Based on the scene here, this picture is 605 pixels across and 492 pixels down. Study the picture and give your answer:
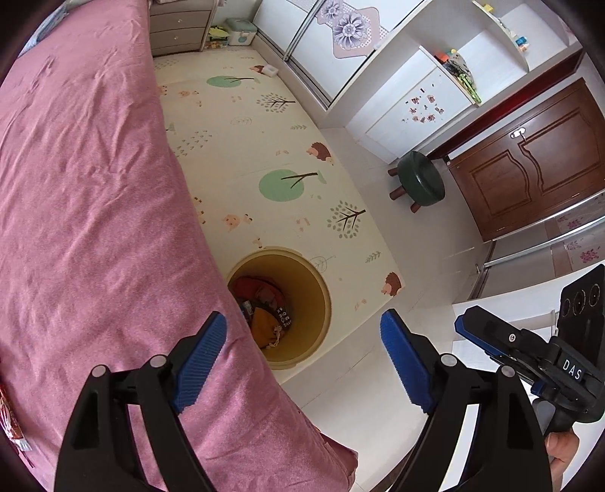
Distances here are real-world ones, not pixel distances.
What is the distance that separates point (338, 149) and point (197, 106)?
0.79 metres

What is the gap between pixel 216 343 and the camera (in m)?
0.10

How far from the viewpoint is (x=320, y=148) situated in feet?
3.69

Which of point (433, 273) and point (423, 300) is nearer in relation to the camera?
point (423, 300)

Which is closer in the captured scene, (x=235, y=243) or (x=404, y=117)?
(x=235, y=243)

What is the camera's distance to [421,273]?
1.24 m

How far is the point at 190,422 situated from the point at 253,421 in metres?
0.07

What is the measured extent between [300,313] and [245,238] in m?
0.33

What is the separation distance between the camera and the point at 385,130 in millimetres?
1153

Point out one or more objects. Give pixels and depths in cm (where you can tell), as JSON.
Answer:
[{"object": "green stool", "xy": [420, 182], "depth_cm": 110.4}, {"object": "yellow round bin", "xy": [322, 291], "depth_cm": 59.6}, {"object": "red-and-white wrapper", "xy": [11, 424]}, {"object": "brown door", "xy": [529, 159]}]

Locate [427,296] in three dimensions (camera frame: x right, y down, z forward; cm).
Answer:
(72.6, 25.4, 121.2)

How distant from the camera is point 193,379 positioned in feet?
0.24

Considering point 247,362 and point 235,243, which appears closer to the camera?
point 247,362

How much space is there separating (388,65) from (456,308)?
151.7cm

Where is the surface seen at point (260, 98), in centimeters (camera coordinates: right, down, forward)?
(-23.8, -85.0, 105.8)

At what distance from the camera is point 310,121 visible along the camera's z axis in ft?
3.82

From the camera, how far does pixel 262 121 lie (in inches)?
39.80

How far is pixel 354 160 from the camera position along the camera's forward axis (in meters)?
1.24
